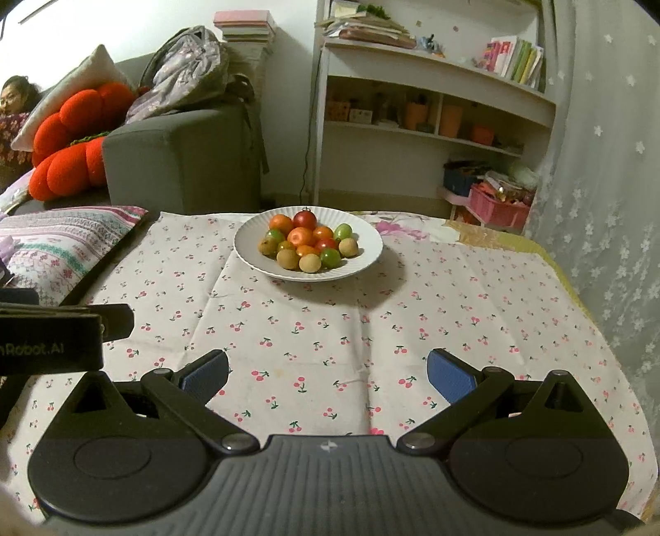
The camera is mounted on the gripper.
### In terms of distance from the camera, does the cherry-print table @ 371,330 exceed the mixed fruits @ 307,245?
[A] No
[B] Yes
A

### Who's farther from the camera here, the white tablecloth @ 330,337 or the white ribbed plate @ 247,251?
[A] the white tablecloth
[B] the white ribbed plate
B

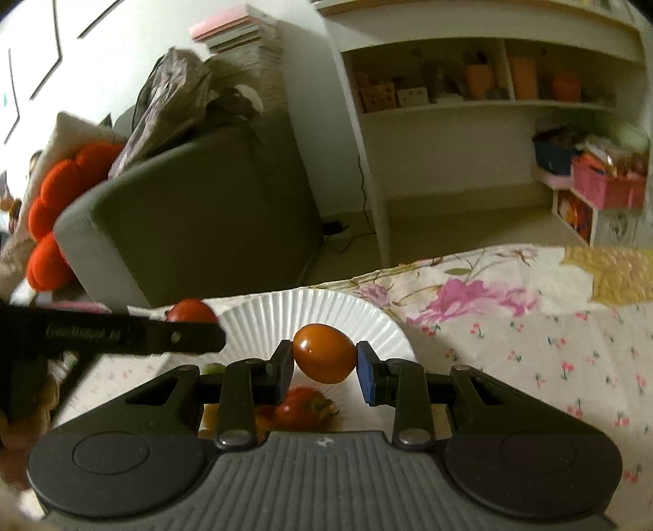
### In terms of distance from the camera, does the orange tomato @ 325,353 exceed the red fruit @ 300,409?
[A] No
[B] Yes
A

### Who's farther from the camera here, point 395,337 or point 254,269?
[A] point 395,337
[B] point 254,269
B

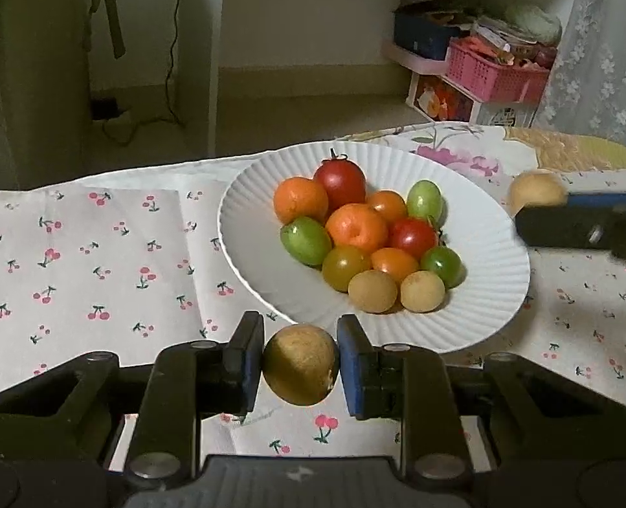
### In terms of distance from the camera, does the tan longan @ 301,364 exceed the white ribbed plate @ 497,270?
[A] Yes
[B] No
B

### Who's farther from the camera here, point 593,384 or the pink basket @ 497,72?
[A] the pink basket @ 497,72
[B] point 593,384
A

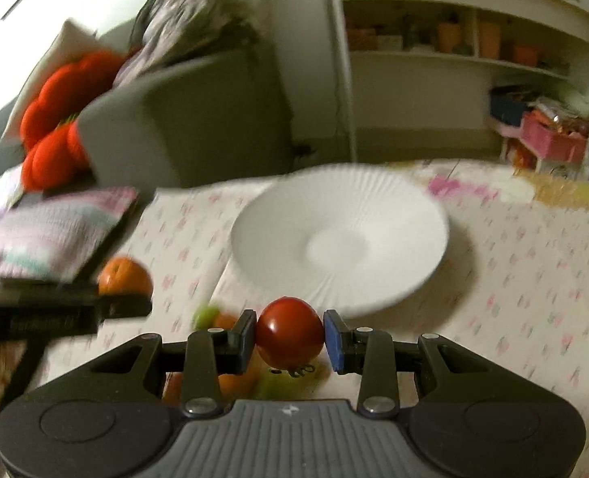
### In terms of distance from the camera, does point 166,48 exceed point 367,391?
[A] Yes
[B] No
A

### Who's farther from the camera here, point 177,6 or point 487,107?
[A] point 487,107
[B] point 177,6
A

